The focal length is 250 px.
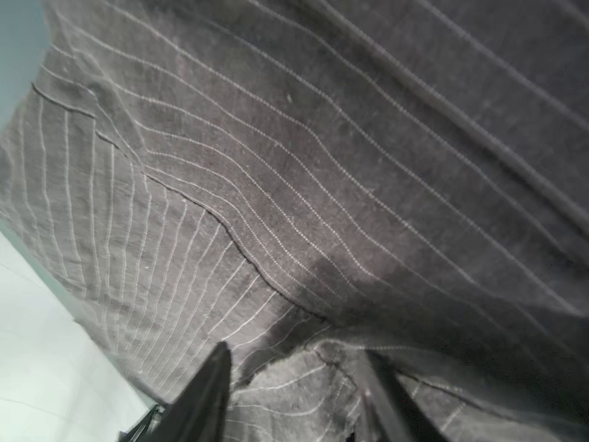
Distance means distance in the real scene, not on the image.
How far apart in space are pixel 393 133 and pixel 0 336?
2.654 feet

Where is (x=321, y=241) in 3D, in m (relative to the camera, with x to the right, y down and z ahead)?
(0.011, 0.008, 0.107)

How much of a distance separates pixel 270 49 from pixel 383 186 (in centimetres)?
5.7

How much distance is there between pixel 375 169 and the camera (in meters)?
0.085

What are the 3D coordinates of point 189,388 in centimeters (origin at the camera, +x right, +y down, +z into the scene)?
(-3.0, 4.4, 7.0)

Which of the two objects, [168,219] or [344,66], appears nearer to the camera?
[344,66]

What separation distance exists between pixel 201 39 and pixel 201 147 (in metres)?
0.039

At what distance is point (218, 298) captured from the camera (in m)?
0.153

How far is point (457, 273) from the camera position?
0.089 meters

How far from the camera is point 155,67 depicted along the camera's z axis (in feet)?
0.304

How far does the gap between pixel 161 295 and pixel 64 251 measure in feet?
0.314

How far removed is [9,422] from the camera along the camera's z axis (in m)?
0.489

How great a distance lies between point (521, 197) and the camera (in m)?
0.073

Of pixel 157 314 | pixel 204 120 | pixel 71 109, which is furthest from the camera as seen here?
pixel 157 314

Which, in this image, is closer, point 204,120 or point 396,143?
point 396,143

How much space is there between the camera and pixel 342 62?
0.075 meters

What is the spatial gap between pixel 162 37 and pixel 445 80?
9.3 cm

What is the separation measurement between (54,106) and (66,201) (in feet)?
0.213

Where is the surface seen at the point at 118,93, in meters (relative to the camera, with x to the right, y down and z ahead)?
(-0.078, -0.053, 0.105)

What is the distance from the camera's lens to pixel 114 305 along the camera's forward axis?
22.4cm

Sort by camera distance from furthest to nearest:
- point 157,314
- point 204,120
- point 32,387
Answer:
point 32,387
point 157,314
point 204,120

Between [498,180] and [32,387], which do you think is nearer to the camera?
[498,180]

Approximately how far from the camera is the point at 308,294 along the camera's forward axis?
12.5cm
